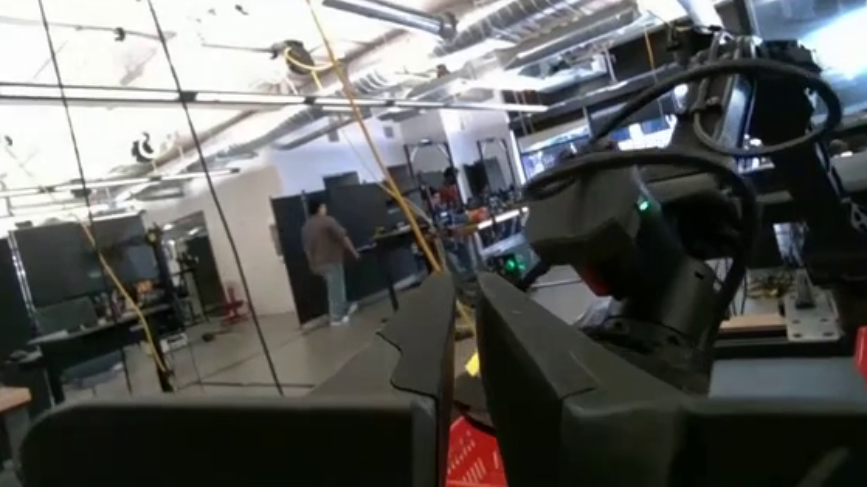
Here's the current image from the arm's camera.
<question>What distance separates the red strip at pixel 466,455 from the camera?
1) 41.3 cm 2) 20.4 cm 3) 29.0 cm</question>
<answer>1</answer>
<question>How far must I translate sideways so my jaws align with the red strip at pixel 466,455?
1) left 3.2 cm 2) right 3.2 cm</question>
<answer>2</answer>
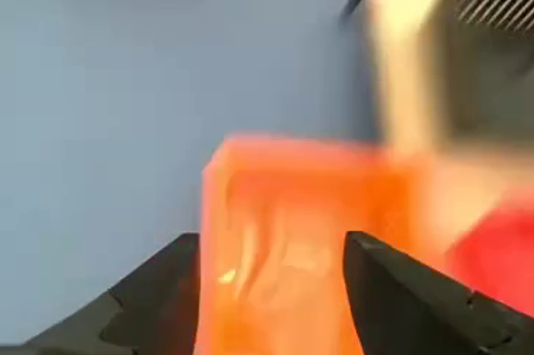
<question>What distance separates the orange basket at pixel 289,254 from the camera?
1) 12.9 cm 2) 27.2 cm</question>
<answer>2</answer>
<question>How far must I translate sideways so my jaws align with the orange basket at pixel 289,254?
1) left 2.6 cm 2) right 2.6 cm</question>
<answer>2</answer>
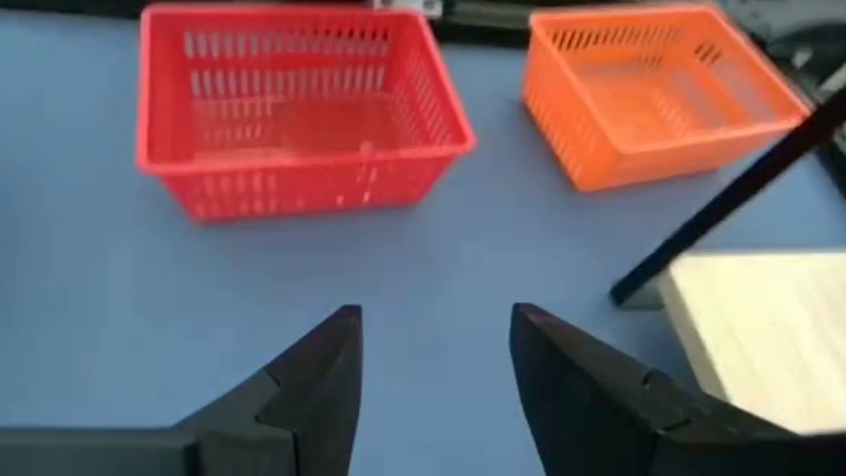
<question>What distance separates the pinkish-red basket at pixel 292,100 from the camera?
1) 30.5 cm 2) 14.5 cm 3) 135.2 cm 4) 64.3 cm</question>
<answer>1</answer>
<question>How far must I translate sideways so my jaws align with the pinkish-red basket at pixel 292,100?
1) right 6.8 cm 2) left 6.8 cm</question>
<answer>2</answer>
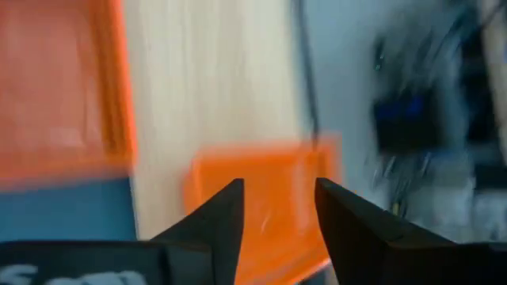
<question>What distance separates the orange basket at pixel 261,197 from the camera?
1) 58.8 cm 2) 28.3 cm 3) 13.6 cm 4) 6.6 cm</question>
<answer>2</answer>
<question>How far must I translate sideways so my jaws align with the orange basket at pixel 261,197 in centimeters?</question>
<answer>left 0.3 cm</answer>
